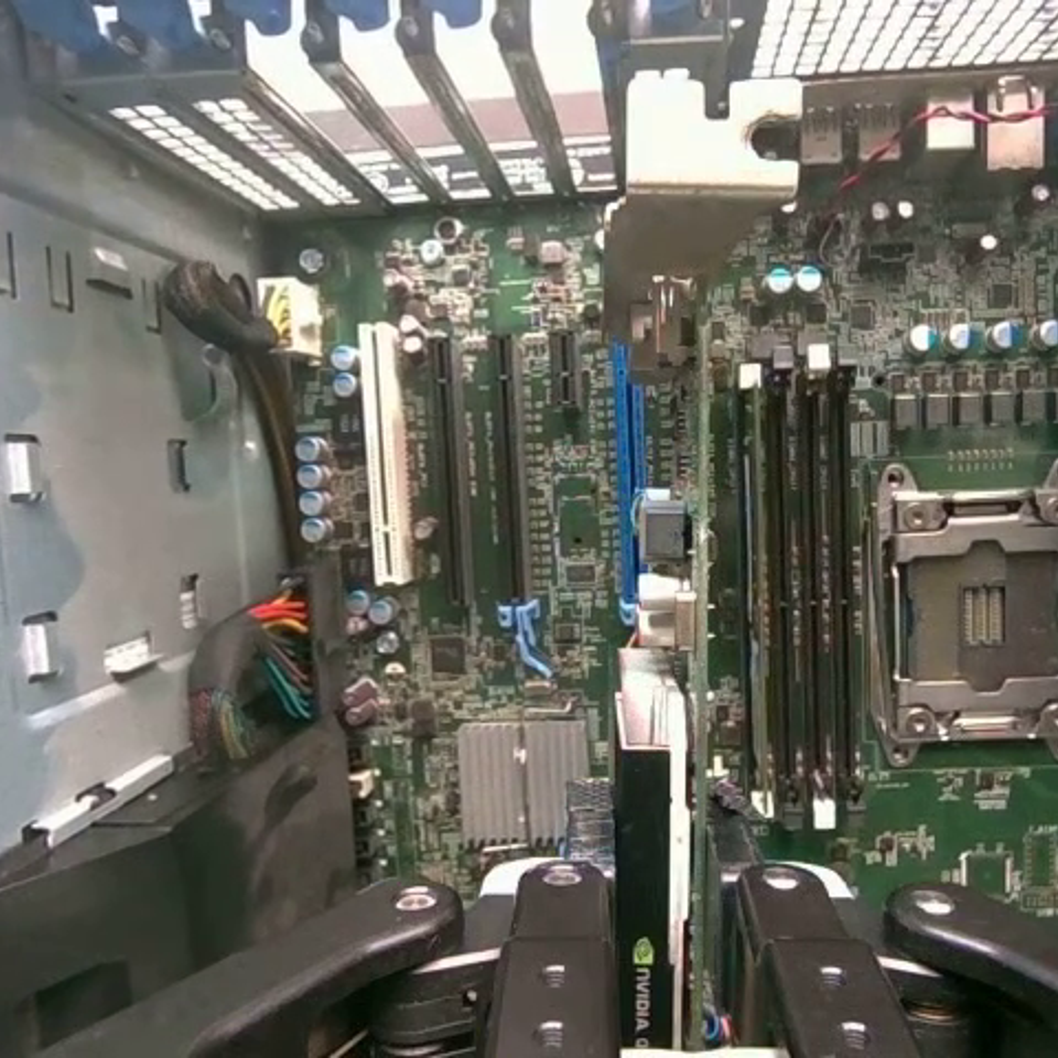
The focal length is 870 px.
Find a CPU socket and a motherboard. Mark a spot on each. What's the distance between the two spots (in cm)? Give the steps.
CPU socket: pixel (986, 574), depth ≈ 28.9 cm
Motherboard: pixel (977, 662), depth ≈ 29.1 cm
Difference in the image plane ≈ 3.0 cm
Depth difference = 29.1 − 28.9 = 0.2 cm
Straight-line distance = √(difference in the image plane² + depth difference²) = √(3.0² + 0.2²) = 3.0 cm
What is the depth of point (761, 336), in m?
0.285
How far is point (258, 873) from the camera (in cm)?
22.2
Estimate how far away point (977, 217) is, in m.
0.280
